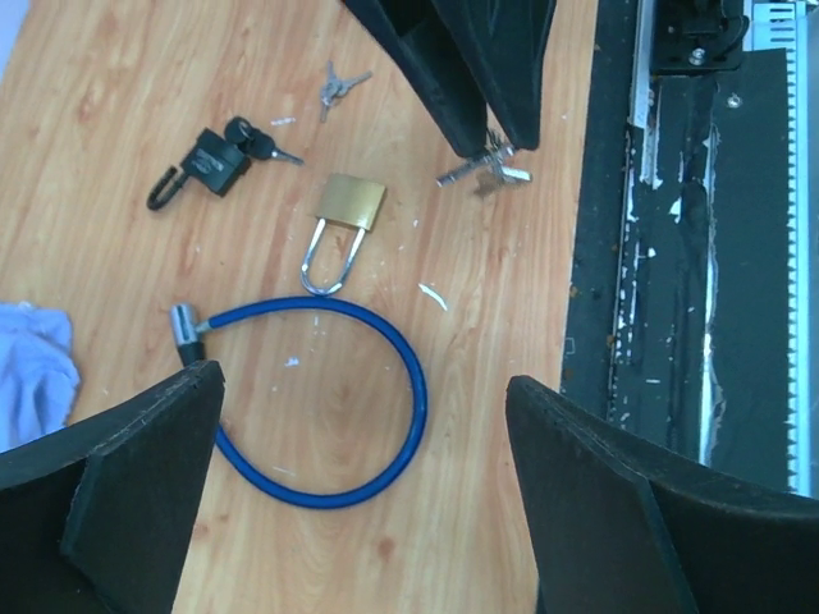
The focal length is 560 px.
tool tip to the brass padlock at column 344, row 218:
0.371 metres
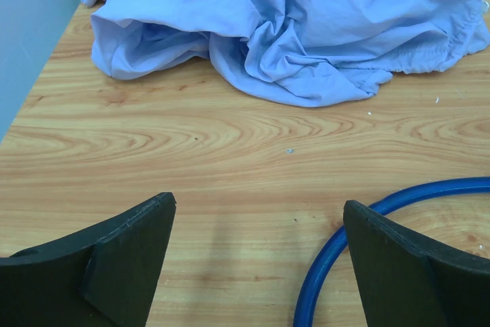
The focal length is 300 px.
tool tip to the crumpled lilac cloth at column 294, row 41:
0.180 metres
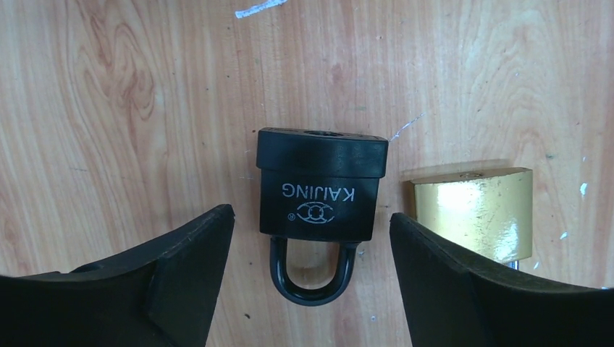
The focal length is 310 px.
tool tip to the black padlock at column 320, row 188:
0.020 metres
